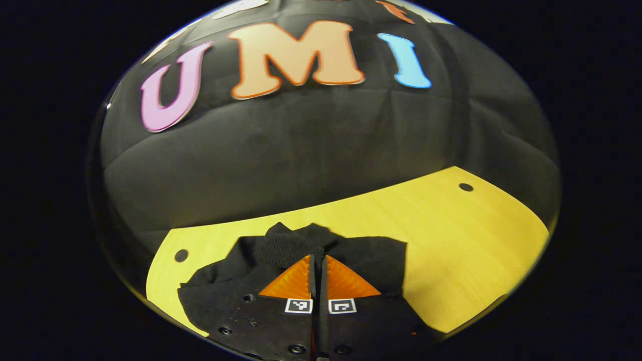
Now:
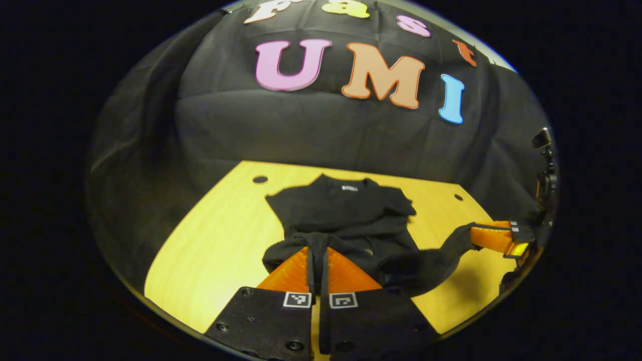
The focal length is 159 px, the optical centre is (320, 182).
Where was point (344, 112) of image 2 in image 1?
[252, 123]
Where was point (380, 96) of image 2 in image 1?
[297, 80]
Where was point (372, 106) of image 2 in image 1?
[292, 98]
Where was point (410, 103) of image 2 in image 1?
[349, 77]
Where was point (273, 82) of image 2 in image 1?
[158, 121]
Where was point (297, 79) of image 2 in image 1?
[178, 105]
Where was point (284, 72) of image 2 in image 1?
[165, 103]
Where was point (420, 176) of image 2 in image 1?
[405, 175]
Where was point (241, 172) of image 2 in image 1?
[167, 247]
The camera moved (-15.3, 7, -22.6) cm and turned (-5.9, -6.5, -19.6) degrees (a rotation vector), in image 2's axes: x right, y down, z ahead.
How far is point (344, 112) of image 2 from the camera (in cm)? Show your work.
Match in image 1: (252, 123)
Lens distortion: too large to triangulate
Depth by eye ~ 54.9 cm
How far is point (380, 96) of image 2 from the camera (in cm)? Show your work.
Match in image 1: (297, 80)
Lens distortion: too large to triangulate
Depth by eye ~ 50.6 cm
